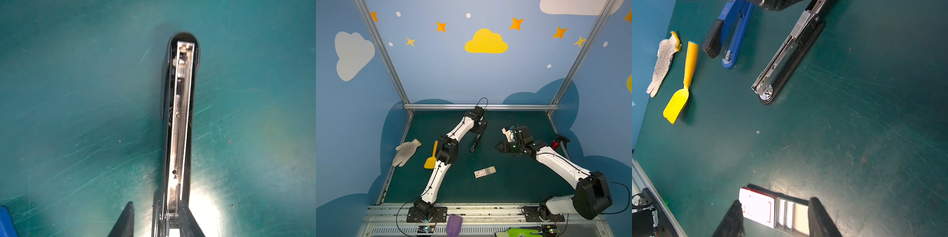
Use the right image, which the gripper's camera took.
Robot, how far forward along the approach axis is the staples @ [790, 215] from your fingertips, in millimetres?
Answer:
91 mm
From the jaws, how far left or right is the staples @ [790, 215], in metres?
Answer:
0.027 m to the right
